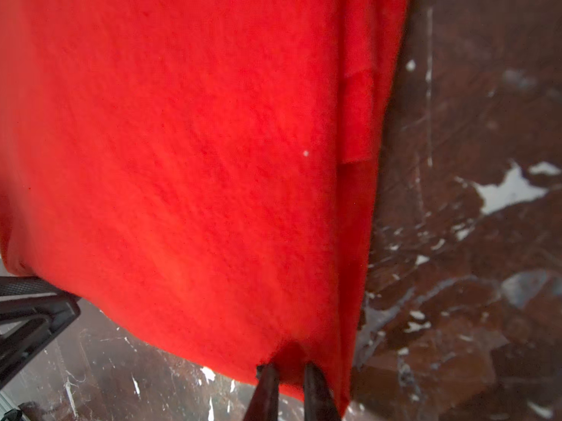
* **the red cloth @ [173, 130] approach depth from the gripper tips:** 2.5cm
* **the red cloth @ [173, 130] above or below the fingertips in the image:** above
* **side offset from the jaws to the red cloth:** left 3.6cm
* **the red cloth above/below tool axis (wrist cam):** up 7.7cm
